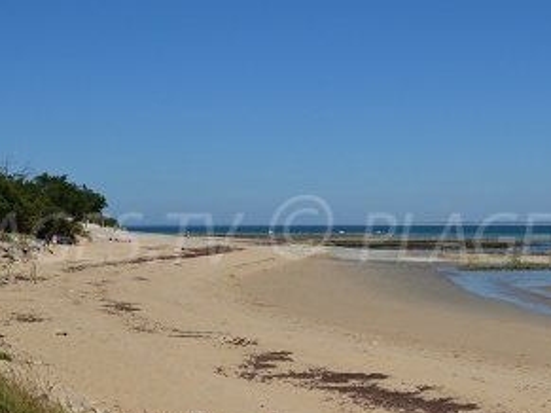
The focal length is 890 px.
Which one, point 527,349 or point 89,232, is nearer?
point 527,349

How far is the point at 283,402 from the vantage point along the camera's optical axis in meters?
12.5

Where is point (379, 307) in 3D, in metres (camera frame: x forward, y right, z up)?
(27.06, 3.21, -3.12)

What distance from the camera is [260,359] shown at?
16.6 m

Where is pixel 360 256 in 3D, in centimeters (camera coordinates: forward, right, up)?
(6361, 615, -363)

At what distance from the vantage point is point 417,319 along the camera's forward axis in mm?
23685

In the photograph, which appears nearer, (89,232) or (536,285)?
(536,285)

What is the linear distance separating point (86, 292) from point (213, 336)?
1023cm

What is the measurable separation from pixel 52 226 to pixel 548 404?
4760cm

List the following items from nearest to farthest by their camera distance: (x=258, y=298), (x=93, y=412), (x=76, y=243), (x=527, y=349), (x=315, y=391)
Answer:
(x=93, y=412)
(x=315, y=391)
(x=527, y=349)
(x=258, y=298)
(x=76, y=243)

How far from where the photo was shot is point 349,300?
29.7m

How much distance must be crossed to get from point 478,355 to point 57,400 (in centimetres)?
957

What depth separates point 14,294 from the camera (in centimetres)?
2612

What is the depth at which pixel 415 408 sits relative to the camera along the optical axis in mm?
12346

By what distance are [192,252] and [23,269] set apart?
77.0ft

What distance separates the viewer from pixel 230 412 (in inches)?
462

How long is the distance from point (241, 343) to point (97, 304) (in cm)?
831

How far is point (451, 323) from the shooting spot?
74.3 feet

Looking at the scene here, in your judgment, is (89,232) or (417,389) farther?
(89,232)

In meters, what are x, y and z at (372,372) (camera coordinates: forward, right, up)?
(15.15, 1.67, -2.87)

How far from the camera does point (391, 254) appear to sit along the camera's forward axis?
218ft

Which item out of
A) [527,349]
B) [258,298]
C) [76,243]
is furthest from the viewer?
[76,243]

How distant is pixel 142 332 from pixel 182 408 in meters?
7.86
